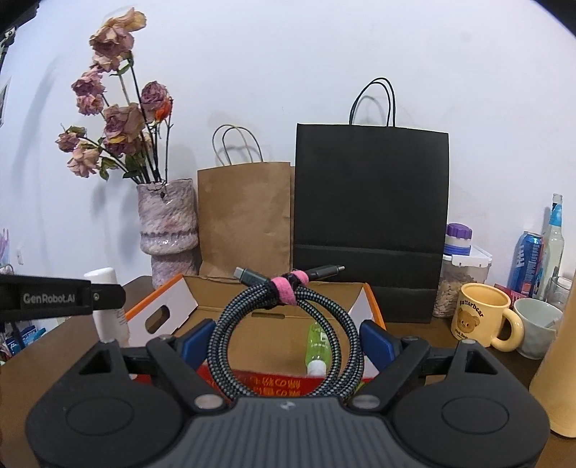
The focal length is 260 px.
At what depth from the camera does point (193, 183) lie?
0.567 meters

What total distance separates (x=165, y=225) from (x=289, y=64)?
416mm

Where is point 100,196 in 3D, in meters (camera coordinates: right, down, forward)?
(-0.572, -0.194, 0.651)

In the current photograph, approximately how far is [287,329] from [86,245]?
0.764 m

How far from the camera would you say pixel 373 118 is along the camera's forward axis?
0.453 m

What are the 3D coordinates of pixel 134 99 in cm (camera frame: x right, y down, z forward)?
(-41.5, -43.2, 53.3)

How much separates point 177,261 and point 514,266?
758 millimetres

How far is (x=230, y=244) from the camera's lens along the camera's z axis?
0.517 m

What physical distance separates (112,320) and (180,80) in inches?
23.42

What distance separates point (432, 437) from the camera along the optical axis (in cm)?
4.0

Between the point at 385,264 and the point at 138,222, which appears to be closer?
the point at 385,264

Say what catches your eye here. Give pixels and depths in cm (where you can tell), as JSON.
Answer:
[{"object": "coiled braided cable", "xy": [288, 317]}, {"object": "yellow mug", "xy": [482, 313], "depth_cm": 32.1}, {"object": "pink strap", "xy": [288, 284], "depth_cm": 15.6}]

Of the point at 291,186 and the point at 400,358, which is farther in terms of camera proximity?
the point at 291,186

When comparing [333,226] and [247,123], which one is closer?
[333,226]

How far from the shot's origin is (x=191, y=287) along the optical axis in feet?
1.538

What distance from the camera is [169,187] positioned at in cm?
46.8

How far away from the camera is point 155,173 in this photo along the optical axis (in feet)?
1.471

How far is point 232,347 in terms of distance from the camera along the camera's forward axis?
0.375 m
